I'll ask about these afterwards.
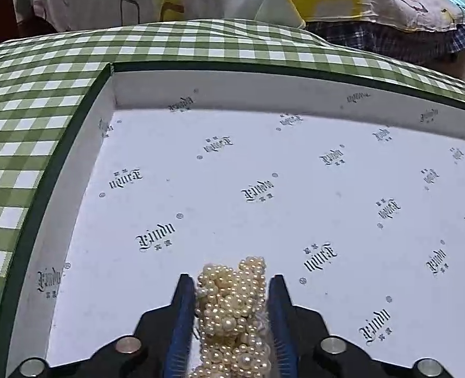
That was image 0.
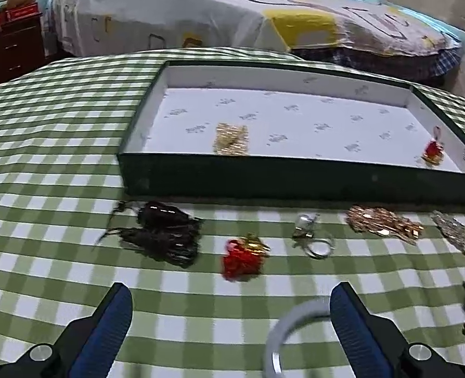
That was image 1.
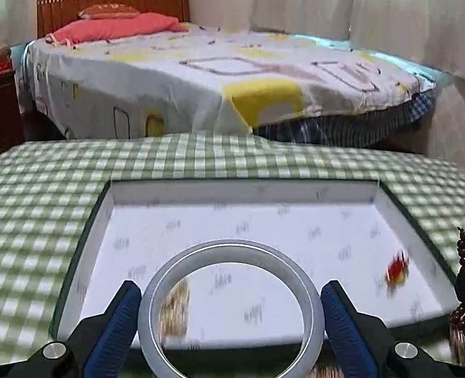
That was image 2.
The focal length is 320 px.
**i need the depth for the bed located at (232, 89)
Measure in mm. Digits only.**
586

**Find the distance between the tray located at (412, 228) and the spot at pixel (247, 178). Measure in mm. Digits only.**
194

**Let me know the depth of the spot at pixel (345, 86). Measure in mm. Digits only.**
909

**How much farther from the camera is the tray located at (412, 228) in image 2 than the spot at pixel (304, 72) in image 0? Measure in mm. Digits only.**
96

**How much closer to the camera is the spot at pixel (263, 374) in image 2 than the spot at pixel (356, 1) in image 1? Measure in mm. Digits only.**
1223

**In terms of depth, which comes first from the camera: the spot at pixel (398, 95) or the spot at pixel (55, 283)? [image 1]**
spot at pixel (55, 283)

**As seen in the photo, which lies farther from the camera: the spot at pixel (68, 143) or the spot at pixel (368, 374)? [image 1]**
spot at pixel (68, 143)

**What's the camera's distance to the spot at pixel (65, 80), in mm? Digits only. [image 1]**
413

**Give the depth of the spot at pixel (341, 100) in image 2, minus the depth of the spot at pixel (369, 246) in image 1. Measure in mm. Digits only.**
634

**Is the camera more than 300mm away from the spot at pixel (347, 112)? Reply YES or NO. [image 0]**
NO.

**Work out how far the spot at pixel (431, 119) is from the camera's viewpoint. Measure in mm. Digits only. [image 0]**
229

